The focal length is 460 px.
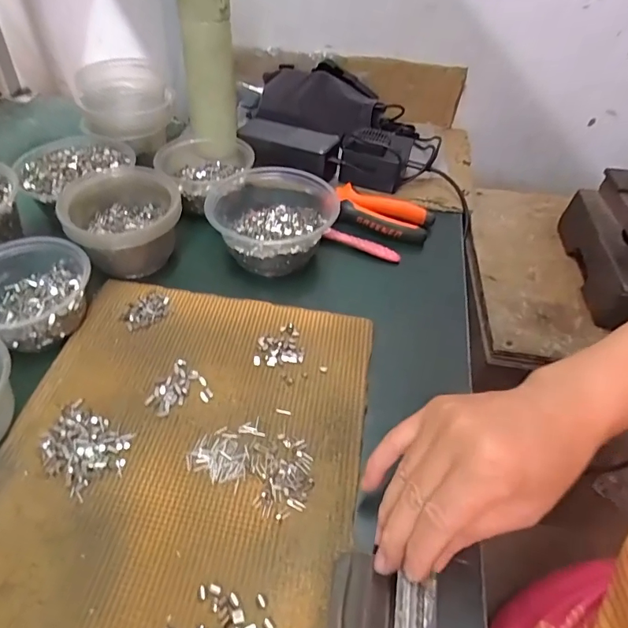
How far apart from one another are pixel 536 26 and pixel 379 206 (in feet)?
1.080

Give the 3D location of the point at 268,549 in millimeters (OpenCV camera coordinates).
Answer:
(-30, 152, 292)

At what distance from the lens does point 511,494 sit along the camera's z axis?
0.248 metres

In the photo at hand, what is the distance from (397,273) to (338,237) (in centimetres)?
8.5

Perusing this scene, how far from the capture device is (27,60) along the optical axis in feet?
2.454

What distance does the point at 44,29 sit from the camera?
0.736m

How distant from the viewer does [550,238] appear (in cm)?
59.3

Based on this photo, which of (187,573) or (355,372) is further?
(355,372)

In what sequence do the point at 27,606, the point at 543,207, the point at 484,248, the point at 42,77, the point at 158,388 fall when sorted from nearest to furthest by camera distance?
the point at 27,606 → the point at 158,388 → the point at 484,248 → the point at 543,207 → the point at 42,77

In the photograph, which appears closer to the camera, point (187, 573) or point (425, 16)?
point (187, 573)

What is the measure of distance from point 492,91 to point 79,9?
2.202 feet

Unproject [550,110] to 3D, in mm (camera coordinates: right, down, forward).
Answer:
(341, -296, 703)

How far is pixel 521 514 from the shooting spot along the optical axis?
0.850 ft

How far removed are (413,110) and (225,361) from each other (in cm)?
52.9

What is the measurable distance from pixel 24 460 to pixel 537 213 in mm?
634

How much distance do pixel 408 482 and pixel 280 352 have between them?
6.39 inches

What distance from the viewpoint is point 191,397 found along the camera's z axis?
36.1 cm

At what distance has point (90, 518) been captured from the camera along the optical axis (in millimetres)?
293

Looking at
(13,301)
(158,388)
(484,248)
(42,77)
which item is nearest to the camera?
(158,388)

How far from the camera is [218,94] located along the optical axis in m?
0.577

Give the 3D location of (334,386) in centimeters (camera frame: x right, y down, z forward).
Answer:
(1.6, 6.0, 37.9)

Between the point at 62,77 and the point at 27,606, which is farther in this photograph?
the point at 62,77

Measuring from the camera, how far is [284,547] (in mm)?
294
